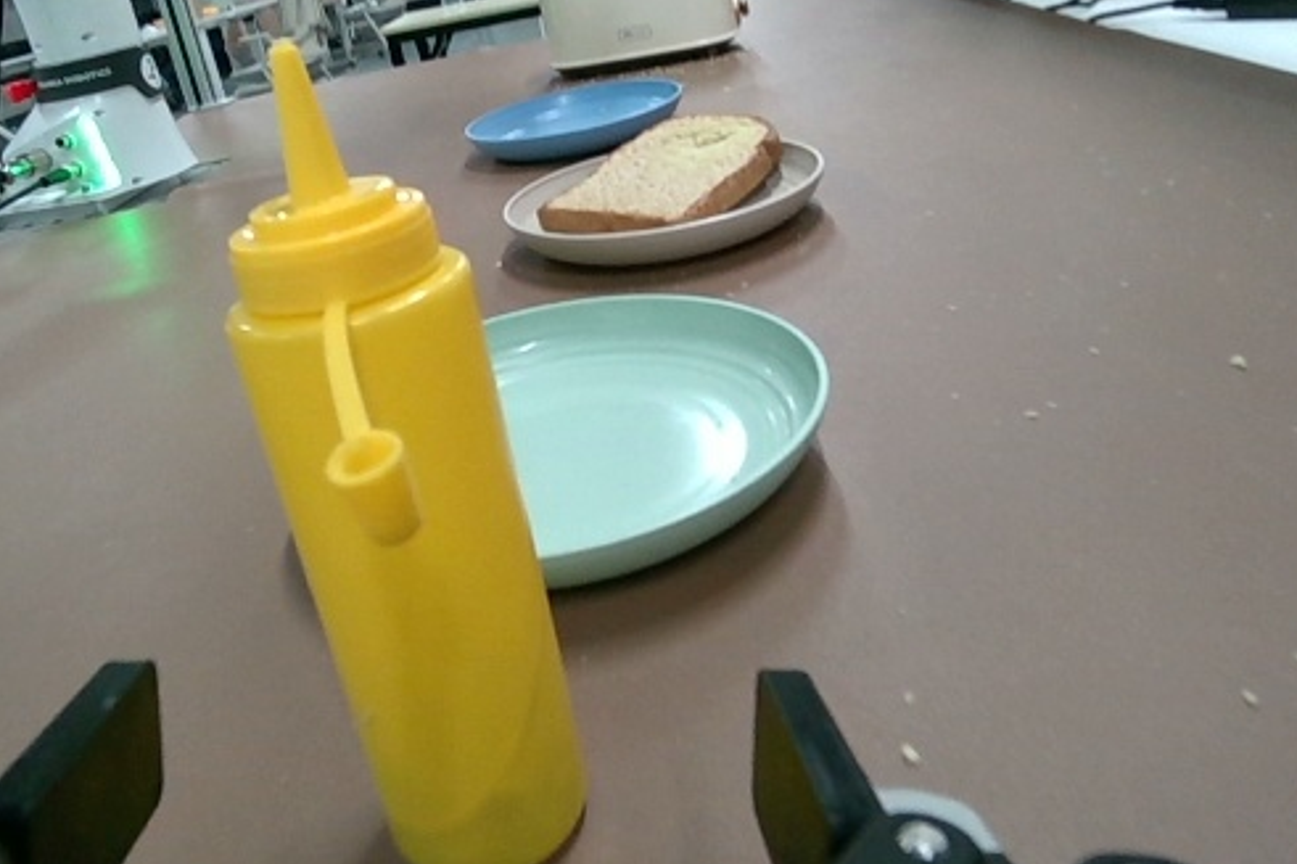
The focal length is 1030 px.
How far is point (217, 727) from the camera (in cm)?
28.9
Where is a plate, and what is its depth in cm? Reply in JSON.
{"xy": [661, 413], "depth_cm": 40.3}
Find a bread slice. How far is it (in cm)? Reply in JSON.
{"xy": [690, 167], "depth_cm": 64.8}
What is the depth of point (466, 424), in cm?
19.3
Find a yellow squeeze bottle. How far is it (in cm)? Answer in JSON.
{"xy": [450, 611], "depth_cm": 19.8}
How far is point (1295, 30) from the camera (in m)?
0.808
